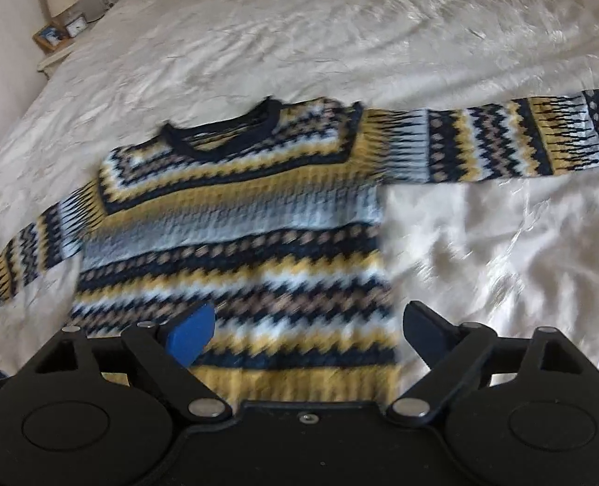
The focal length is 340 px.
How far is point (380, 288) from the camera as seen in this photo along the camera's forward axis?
0.989 ft

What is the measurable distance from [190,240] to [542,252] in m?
0.37

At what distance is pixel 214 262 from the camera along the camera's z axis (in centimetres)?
35.2

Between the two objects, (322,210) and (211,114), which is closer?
(322,210)

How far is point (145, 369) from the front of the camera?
6.9cm

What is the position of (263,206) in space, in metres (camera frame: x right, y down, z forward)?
(-0.038, -0.039, 0.371)

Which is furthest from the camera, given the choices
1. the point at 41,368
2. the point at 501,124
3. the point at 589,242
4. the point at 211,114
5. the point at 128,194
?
the point at 211,114

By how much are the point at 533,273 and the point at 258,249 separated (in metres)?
0.27

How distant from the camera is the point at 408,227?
32.8 cm

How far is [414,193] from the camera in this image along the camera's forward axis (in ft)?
1.13

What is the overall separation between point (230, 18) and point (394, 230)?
27.66 inches

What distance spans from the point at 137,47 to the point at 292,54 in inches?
20.07

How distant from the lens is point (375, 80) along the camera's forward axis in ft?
1.49

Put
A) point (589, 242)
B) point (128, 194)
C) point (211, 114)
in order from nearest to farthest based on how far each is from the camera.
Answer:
point (589, 242)
point (128, 194)
point (211, 114)

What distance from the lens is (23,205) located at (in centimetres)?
49.9

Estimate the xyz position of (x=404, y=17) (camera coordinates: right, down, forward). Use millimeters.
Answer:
(203, -437, 548)

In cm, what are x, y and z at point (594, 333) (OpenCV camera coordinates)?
(26.6, 8.7, 22.2)

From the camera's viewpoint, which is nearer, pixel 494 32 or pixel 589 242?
pixel 589 242

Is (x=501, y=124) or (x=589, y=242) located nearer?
(x=589, y=242)

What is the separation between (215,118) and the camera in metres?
0.49

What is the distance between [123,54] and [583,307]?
1.07 metres

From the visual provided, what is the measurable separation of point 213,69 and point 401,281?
51.6 centimetres

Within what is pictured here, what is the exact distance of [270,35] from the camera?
1.965 ft
